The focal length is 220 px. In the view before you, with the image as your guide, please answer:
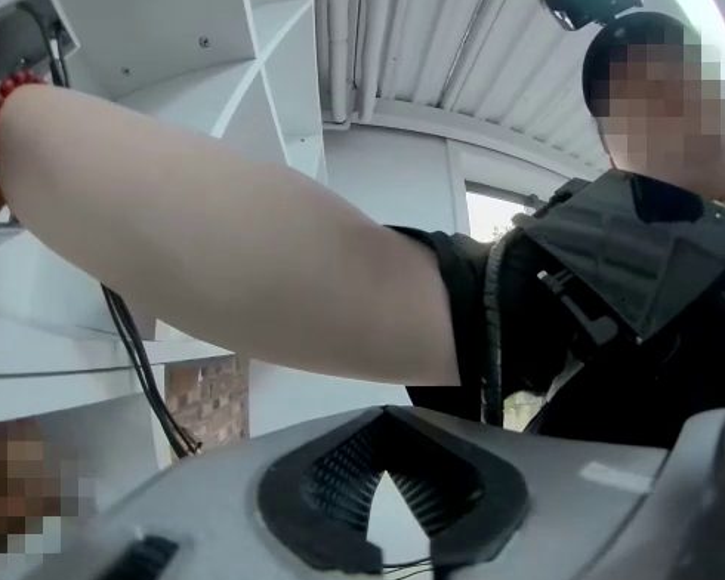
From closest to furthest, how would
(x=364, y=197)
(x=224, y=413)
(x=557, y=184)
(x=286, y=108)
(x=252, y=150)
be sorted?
(x=252, y=150)
(x=286, y=108)
(x=224, y=413)
(x=364, y=197)
(x=557, y=184)

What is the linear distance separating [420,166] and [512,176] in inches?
35.87

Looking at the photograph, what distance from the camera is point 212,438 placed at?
561mm

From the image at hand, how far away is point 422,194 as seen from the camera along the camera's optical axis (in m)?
1.32

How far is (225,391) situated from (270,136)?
77.9 centimetres

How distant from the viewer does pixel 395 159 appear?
1367 millimetres

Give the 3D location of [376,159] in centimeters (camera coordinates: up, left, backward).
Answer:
(85.9, -8.3, -135.6)

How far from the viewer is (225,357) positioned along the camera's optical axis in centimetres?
70.6

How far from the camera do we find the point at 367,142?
1.39m

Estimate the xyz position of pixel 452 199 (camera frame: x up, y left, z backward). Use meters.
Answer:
(0.594, -0.569, -1.329)

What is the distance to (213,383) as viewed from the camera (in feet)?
2.03

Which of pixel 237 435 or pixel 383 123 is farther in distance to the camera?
pixel 383 123

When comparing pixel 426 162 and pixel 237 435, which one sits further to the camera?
pixel 426 162

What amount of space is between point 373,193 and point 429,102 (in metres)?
0.90

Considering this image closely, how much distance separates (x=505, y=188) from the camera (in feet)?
5.68

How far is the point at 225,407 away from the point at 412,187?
4.844ft

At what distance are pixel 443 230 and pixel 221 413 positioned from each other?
1.40 metres

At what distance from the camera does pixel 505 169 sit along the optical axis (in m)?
1.51

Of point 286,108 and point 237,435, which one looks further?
point 237,435

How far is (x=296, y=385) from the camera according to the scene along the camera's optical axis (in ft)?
2.53

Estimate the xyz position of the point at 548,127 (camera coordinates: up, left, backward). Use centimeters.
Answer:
(135.7, -147.8, -125.9)

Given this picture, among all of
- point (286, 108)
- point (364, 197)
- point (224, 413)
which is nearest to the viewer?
point (286, 108)

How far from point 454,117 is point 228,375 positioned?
2052 millimetres
